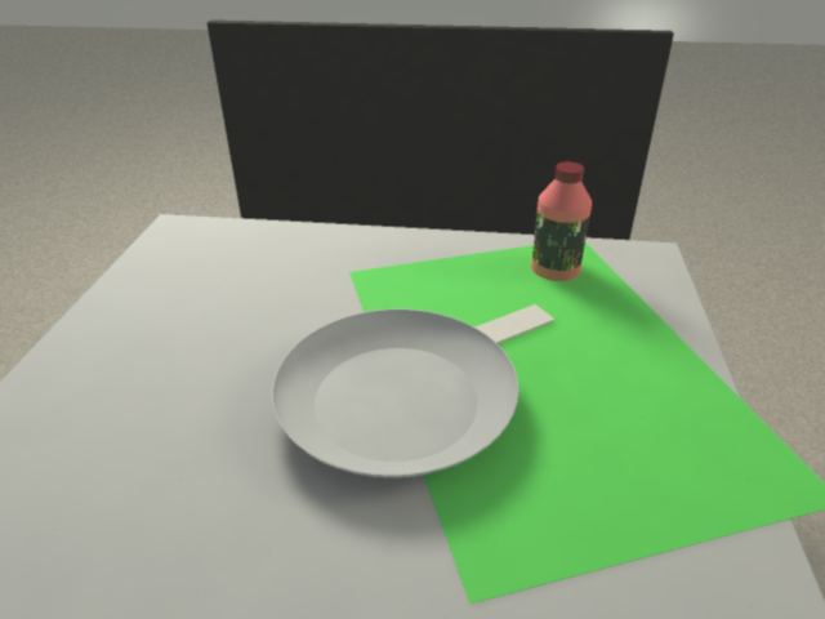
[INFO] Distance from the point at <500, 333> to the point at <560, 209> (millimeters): 159 millimetres
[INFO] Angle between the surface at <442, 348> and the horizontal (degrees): 24 deg
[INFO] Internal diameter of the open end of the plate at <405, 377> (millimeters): 221 millimetres
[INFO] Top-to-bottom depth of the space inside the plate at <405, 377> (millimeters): 25 millimetres
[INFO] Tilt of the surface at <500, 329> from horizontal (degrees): 0 deg
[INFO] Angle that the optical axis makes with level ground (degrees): 35 deg
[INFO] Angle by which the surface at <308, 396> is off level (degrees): 23 deg
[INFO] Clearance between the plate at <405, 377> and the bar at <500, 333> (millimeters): 22 millimetres
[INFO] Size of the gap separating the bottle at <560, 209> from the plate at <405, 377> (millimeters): 164 millimetres
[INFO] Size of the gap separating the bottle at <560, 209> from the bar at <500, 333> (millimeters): 62 millimetres
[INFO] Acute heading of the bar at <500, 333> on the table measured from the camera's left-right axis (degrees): 31 deg
